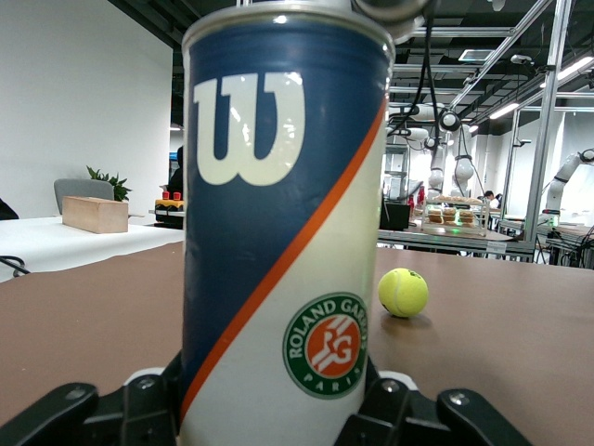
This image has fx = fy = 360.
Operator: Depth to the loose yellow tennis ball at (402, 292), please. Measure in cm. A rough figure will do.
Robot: 47 cm.
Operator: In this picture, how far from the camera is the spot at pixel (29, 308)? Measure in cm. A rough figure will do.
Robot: 42 cm.
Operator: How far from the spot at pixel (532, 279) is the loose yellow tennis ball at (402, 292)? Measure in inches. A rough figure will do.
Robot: 21 in.
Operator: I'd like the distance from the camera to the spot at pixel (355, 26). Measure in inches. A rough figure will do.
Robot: 4 in.
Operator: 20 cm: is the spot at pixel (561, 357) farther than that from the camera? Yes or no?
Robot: Yes.
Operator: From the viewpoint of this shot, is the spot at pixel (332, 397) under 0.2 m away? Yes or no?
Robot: Yes.
